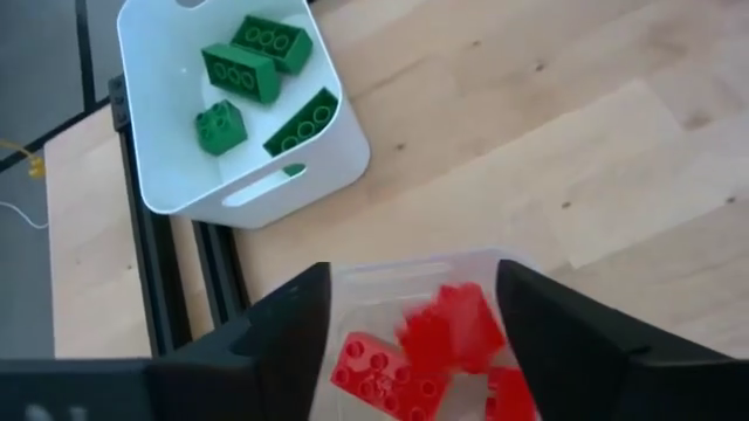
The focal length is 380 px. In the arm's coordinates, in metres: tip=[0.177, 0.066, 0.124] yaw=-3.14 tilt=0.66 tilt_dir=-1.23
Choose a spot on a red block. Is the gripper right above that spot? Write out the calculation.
Red block: at (372, 373)
Going straight down, the gripper lands at: (446, 299)
Gap right in the image ≈ -0.047 m
Gap up in the image ≈ -0.043 m
Image right, in the arm's axes = (cos(yaw), sin(yaw)) = (cos(-3.14), sin(-3.14)) = (-1.000, -0.002)
Image up, in the arm's axes = (-sin(yaw), cos(yaw)) = (0.002, -1.000)
Move = gap right · image right + gap up · image up = -0.047 · (-1.000, -0.002) + (-0.043) · (0.002, -1.000) = (0.047, 0.043) m
Target = tip + move = (0.177, 0.066) + (0.047, 0.043) = (0.224, 0.109) m
Length of the move = √(0.047² + 0.043²) = 0.064 m
Lined up (within 0.02 m)? 0.064 ≥ 0.02, so no
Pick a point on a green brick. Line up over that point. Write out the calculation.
Green brick: at (219, 124)
Going straight down, the gripper lands at: (446, 299)
Gap right in the image ≈ -0.181 m
Gap up in the image ≈ 0.144 m
Image right, in the arm's axes = (cos(yaw), sin(yaw)) = (cos(-3.14), sin(-3.14)) = (-1.000, -0.002)
Image up, in the arm's axes = (-sin(yaw), cos(yaw)) = (0.002, -1.000)
Move = gap right · image right + gap up · image up = -0.181 · (-1.000, -0.002) + 0.144 · (0.002, -1.000) = (0.181, -0.144) m
Target = tip + move = (0.177, 0.066) + (0.181, -0.144) = (0.358, -0.078) m
Length of the move = √(0.181² + (-0.144)²) = 0.231 m
Lined up before the move (within 0.02 m)? 0.231 ≥ 0.02, so no
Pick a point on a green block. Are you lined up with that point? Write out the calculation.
Green block: at (242, 74)
Going straight down, the gripper lands at: (446, 299)
Gap right in the image ≈ -0.162 m
Gap up in the image ≈ 0.187 m
Image right, in the arm's axes = (cos(yaw), sin(yaw)) = (cos(-3.14), sin(-3.14)) = (-1.000, -0.002)
Image up, in the arm's axes = (-sin(yaw), cos(yaw)) = (0.002, -1.000)
Move = gap right · image right + gap up · image up = -0.162 · (-1.000, -0.002) + 0.187 · (0.002, -1.000) = (0.162, -0.187) m
Target = tip + move = (0.177, 0.066) + (0.162, -0.187) = (0.339, -0.121) m
Length of the move = √(0.162² + (-0.187)²) = 0.247 m
Lined up (within 0.02 m)? 0.247 ≥ 0.02, so no
